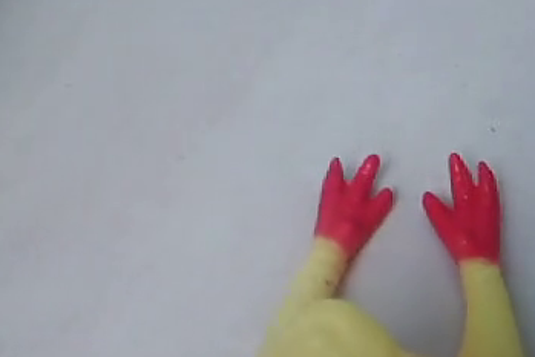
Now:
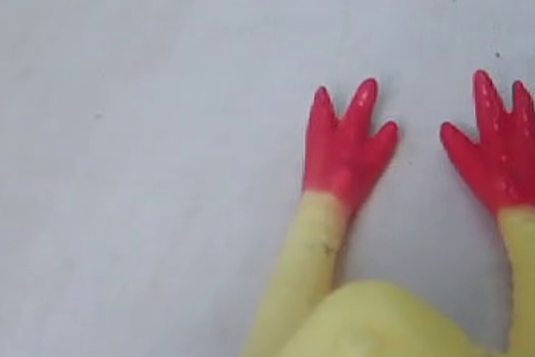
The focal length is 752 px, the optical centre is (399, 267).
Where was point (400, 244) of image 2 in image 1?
[385, 282]
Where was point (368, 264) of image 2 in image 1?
[359, 296]
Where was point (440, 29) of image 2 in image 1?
[436, 116]
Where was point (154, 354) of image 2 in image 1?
[191, 353]
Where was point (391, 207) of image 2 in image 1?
[381, 254]
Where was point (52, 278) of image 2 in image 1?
[120, 291]
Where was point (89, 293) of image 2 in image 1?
[146, 304]
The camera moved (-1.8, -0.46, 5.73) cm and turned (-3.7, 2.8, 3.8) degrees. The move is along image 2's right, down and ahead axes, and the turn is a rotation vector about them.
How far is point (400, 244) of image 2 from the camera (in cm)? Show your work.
Same point in image 1: (385, 282)
Lens distortion: small
With the camera's turn undone = (385, 282) rotated by (3.7, -2.8, -3.8) degrees = (348, 236)
Parallax in x = 348 - 400 = -52 px
Pixels from centre = 348 - 399 = -51 px
Depth = (focal length × move right - pixels from centre × move ahead) / parallax = (752 × (-1.8) - (-51) × 5.73) / (-52) = (-1353.6 - (-292.23)) / (-52) = -1061.37 / (-52) = 20.4 cm
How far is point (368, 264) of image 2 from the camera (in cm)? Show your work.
Same point in image 1: (359, 296)
Lens distortion: small
With the camera's turn undone = (359, 296) rotated by (3.7, -2.8, -3.8) degrees = (322, 251)
Parallax in x = 322 - 368 = -46 px
Pixels from centre = 322 - 399 = -77 px
Depth = (focal length × move right - pixels from centre × move ahead) / parallax = (752 × (-1.8) - (-77) × 5.73) / (-46) = (-1353.6 - (-441.21)) / (-46) = -912.39 / (-46) = 19.8 cm
